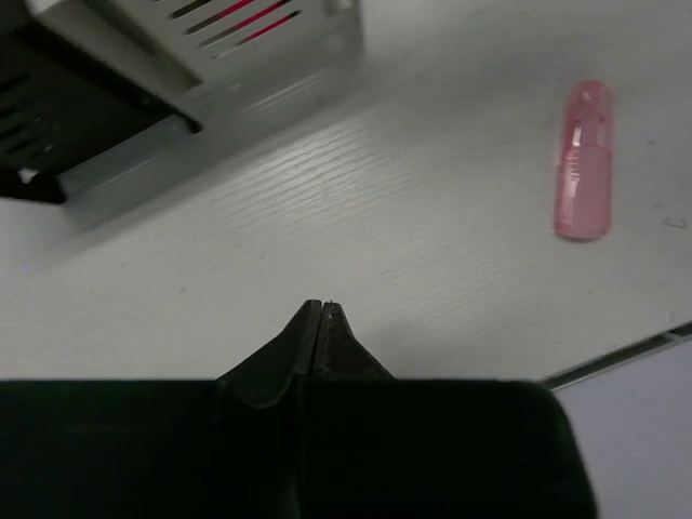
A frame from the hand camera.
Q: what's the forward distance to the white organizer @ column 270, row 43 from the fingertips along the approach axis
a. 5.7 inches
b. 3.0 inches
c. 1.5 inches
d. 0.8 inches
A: a
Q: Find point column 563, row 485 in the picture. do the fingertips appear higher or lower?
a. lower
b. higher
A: b
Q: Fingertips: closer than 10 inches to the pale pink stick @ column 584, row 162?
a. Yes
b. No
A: a
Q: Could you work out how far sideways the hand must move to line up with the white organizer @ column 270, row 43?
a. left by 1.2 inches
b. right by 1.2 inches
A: a
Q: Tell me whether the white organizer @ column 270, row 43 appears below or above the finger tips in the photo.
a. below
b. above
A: b
